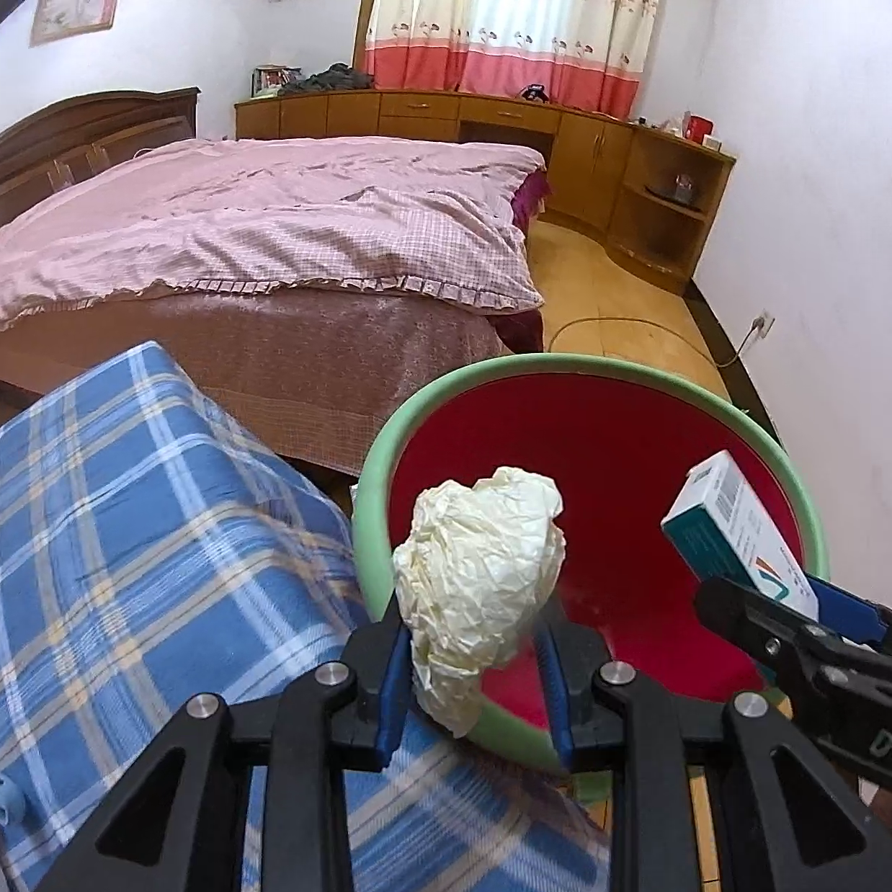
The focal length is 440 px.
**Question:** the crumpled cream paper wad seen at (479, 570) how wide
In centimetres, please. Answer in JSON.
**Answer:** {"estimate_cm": 3.6}

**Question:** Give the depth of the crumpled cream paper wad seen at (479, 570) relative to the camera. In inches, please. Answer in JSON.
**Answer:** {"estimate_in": 3.7}

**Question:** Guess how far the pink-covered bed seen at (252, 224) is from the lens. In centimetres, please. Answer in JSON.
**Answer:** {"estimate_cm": 59.1}

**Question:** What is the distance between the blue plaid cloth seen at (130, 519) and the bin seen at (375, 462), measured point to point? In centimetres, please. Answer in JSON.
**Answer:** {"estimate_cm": 14.3}

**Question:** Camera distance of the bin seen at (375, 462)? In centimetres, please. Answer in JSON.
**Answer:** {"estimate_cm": 19.3}

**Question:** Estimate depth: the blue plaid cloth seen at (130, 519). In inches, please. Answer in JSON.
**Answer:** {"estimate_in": 7.0}

